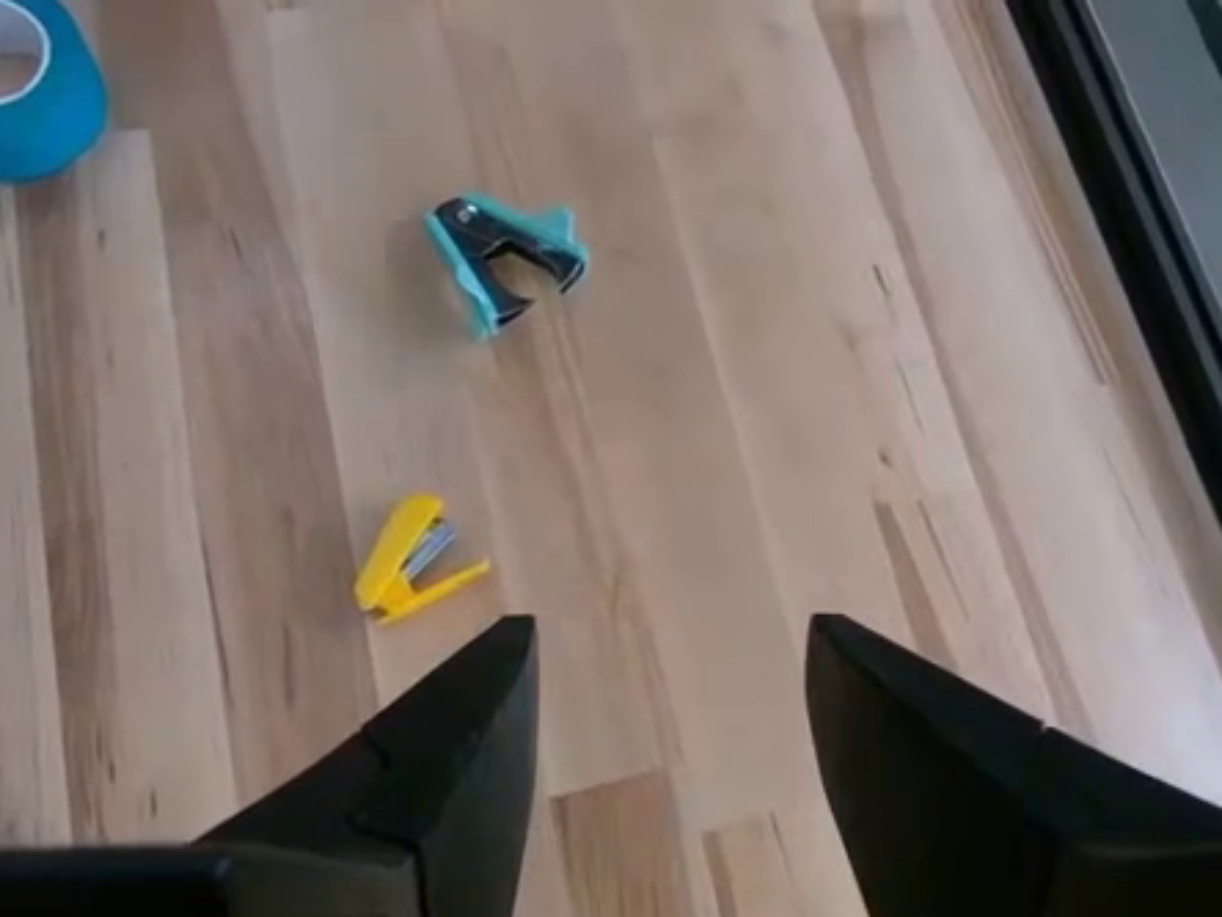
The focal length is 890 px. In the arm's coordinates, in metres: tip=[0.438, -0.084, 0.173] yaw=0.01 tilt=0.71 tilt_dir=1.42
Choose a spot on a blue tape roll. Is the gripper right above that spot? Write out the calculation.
Blue tape roll: pixel (12, 139)
Going straight down, the gripper lands at: (555, 747)
Offset right in the picture: about -0.180 m
Offset up in the picture: about 0.182 m
Picture right, in the arm's axes = (cos(yaw), sin(yaw)) = (cos(0.01), sin(0.01)) = (1.000, 0.010)
Picture up, in the arm's axes = (-sin(yaw), cos(yaw)) = (-0.010, 1.000)
Move = offset right * picture right + offset up * picture up = -0.180 * (1.000, 0.010) + 0.182 * (-0.010, 1.000) = (-0.182, 0.180) m
Goal = tip + move = (0.438, -0.084) + (-0.182, 0.180) = (0.256, 0.096) m
Length of the move = sqrt((-0.182)^2 + 0.180^2) = 0.256 m
Lined up (within 0.02 m)? 0.256 >= 0.02, so no
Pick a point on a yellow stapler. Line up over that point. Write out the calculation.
Yellow stapler: pixel (414, 538)
Going straight down, the gripper lands at: (555, 747)
Offset right in the picture: about -0.045 m
Offset up in the picture: about 0.058 m
Picture right, in the arm's axes = (cos(yaw), sin(yaw)) = (cos(0.01), sin(0.01)) = (1.000, 0.010)
Picture up, in the arm's axes = (-sin(yaw), cos(yaw)) = (-0.010, 1.000)
Move = offset right * picture right + offset up * picture up = -0.045 * (1.000, 0.010) + 0.058 * (-0.010, 1.000) = (-0.046, 0.058) m
Goal = tip + move = (0.438, -0.084) + (-0.046, 0.058) = (0.392, -0.026) m
Length of the move = sqrt((-0.046)^2 + 0.058^2) = 0.074 m
Lined up to begin with (within 0.02 m)? 0.074 >= 0.02, so no
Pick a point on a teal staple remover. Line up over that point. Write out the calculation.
Teal staple remover: pixel (483, 232)
Going straight down, the gripper lands at: (555, 747)
Offset right in the picture: about -0.030 m
Offset up in the picture: about 0.168 m
Picture right, in the arm's axes = (cos(yaw), sin(yaw)) = (cos(0.01), sin(0.01)) = (1.000, 0.010)
Picture up, in the arm's axes = (-sin(yaw), cos(yaw)) = (-0.010, 1.000)
Move = offset right * picture right + offset up * picture up = -0.030 * (1.000, 0.010) + 0.168 * (-0.010, 1.000) = (-0.032, 0.168) m
Goal = tip + move = (0.438, -0.084) + (-0.032, 0.168) = (0.406, 0.084) m
Length of the move = sqrt((-0.032)^2 + 0.168^2) = 0.171 m
Lined up to begin with (within 0.02 m)? 0.171 >= 0.02, so no
